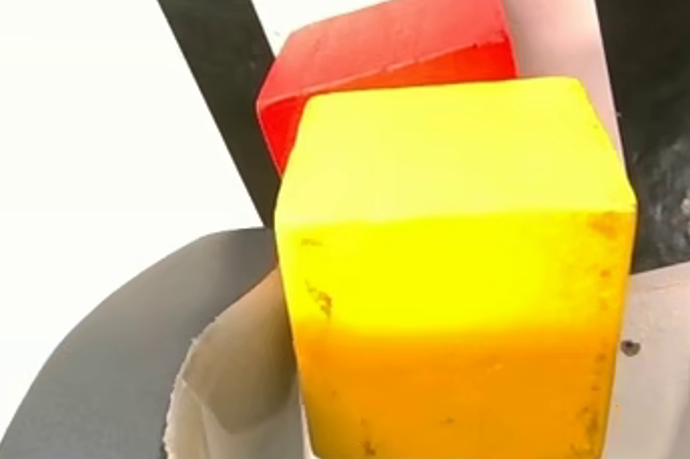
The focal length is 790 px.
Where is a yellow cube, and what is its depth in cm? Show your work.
Position in the image: (458, 217)
Endpoints: (281, 270), (628, 270)
Size in pixels = 628 − 281 = 347 px
Physical size ≈ 3.8 cm
Depth = focal length × physical size / size in pixels = 790 × 3.8 / 347 = 8.7 cm
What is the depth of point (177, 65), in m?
0.164
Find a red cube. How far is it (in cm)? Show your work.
Position in the image: (436, 37)
Endpoints: (258, 113), (503, 13)
Size in pixels = √((503 − 258)² + (113 − 13)²) = 265 px
Physical size ≈ 4.1 cm
Depth = focal length × physical size / size in pixels = 790 × 4.1 / 265 = 12.2 cm
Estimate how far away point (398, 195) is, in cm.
8.9
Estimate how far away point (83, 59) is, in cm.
16.6
